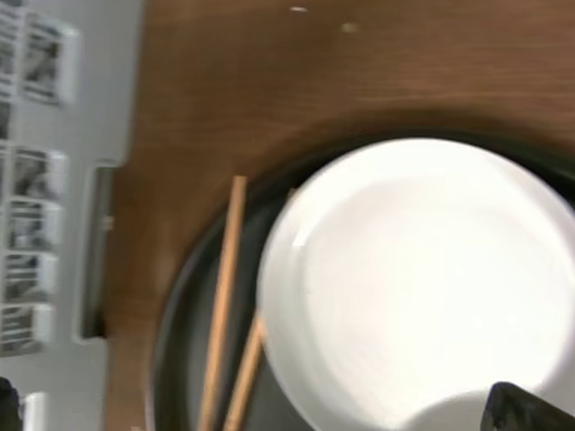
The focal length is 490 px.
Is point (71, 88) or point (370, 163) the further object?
point (71, 88)

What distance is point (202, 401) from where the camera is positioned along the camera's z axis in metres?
0.347

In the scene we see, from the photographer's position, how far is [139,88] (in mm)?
417

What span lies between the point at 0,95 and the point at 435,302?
17.74 inches

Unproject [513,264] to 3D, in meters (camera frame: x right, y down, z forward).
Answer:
(0.118, 0.026, 0.266)

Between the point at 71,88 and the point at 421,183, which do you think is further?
the point at 71,88

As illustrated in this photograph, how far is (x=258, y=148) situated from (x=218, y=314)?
0.121 meters

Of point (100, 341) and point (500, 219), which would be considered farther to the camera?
point (100, 341)

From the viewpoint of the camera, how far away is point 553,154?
25.5 cm

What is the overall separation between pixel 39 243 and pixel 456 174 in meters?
0.302

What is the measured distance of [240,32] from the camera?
36.9 centimetres

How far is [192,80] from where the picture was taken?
38.9 centimetres

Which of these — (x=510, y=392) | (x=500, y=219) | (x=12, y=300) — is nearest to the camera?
(x=510, y=392)

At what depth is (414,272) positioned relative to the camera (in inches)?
11.45

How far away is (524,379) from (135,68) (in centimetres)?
36.9

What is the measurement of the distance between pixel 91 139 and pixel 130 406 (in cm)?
22.5

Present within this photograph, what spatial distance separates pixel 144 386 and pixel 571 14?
38.3 centimetres

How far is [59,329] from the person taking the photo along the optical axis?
376 millimetres

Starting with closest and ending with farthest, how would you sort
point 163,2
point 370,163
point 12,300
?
1. point 370,163
2. point 12,300
3. point 163,2

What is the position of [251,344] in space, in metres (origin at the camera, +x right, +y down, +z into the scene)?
(-0.026, 0.090, 0.338)

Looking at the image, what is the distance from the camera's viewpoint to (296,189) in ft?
1.082

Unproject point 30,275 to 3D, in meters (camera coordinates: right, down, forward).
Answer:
(-0.197, 0.046, 0.360)

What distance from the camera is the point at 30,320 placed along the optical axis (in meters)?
0.362
